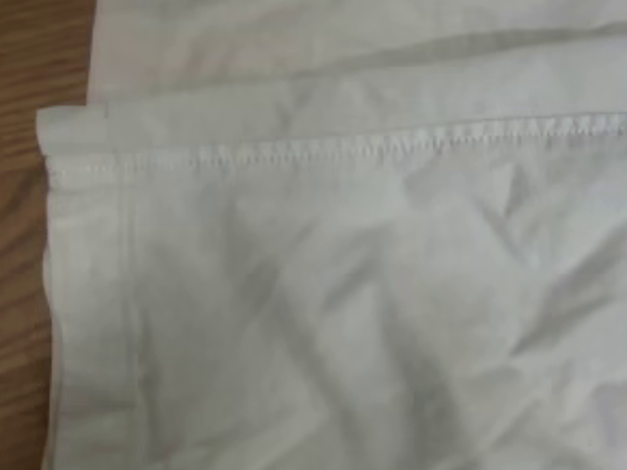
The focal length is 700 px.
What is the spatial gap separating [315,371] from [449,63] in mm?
131

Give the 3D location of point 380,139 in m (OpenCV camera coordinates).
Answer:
(0.026, -0.037, 0.276)

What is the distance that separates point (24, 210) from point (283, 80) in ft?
0.368

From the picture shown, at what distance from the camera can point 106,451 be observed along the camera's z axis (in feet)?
0.844

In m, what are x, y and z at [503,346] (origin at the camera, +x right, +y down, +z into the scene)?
(0.072, 0.042, 0.270)

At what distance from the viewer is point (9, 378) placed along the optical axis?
0.258 m

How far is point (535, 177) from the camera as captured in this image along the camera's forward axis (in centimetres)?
27.8

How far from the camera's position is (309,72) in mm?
277

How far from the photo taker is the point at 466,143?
27.7cm

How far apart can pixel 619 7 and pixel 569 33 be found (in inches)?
0.91

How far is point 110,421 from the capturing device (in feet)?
0.848

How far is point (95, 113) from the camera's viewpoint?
27.0 centimetres

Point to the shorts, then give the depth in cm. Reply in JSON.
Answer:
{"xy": [513, 294], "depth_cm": 27.2}

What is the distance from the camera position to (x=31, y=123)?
0.880 ft

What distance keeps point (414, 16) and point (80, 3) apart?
0.132m
